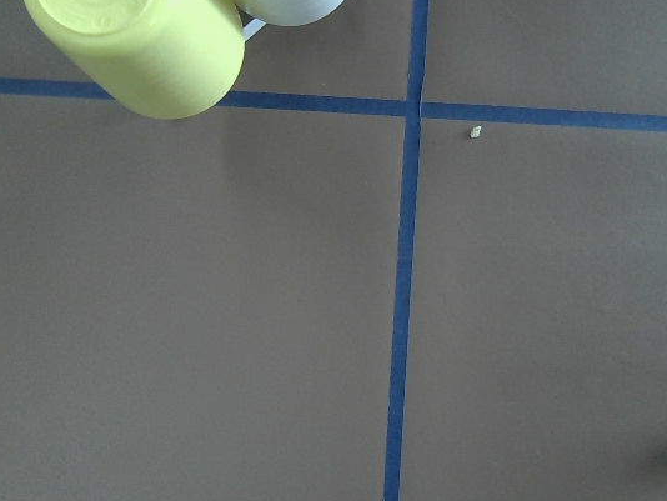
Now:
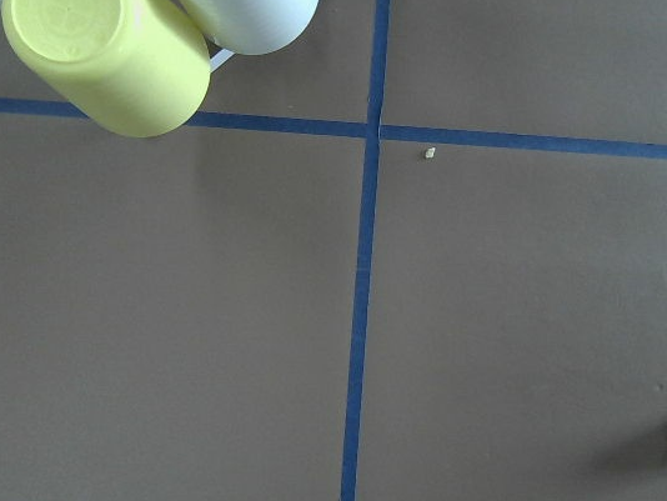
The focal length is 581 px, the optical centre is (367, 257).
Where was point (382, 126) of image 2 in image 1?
[424, 104]
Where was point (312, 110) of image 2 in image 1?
[348, 87]
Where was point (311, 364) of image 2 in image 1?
[350, 359]
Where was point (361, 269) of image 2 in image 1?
[402, 257]
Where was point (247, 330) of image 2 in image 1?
[282, 324]
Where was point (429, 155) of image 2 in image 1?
[474, 134]
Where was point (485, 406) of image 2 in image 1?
[535, 401]
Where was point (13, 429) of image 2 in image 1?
[37, 430]
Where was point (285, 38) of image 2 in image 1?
[326, 6]
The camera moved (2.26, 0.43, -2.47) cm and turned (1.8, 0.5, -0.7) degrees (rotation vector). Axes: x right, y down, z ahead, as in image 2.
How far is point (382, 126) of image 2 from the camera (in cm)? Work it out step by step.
Match in image 1: (424, 104)
Lens distortion: small
Corrected for the turn = (424, 104) rotated by (-1.8, -0.5, 0.7) degrees = (420, 124)
Parallax in x = 420 - 382 = 38 px
Pixels from centre = 420 - 367 = 53 px
Depth = (focal length × move right - pixels from centre × move ahead) / parallax = (581 × 2.26 - 53 × (-2.47)) / 38 = (1313.06 - (-130.91)) / 38 = 1443.97 / 38 = 38.0 cm
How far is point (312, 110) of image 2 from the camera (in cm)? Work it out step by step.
Match in image 1: (348, 87)
Lens distortion: small
Corrected for the turn = (348, 87) rotated by (-1.8, -0.5, 0.7) degrees = (345, 106)
Parallax in x = 345 - 312 = 33 px
Pixels from centre = 345 - 367 = -22 px
Depth = (focal length × move right - pixels from centre × move ahead) / parallax = (581 × 2.26 - (-22) × (-2.47)) / 33 = (1313.06 - 54.34) / 33 = 1258.72 / 33 = 38.1 cm
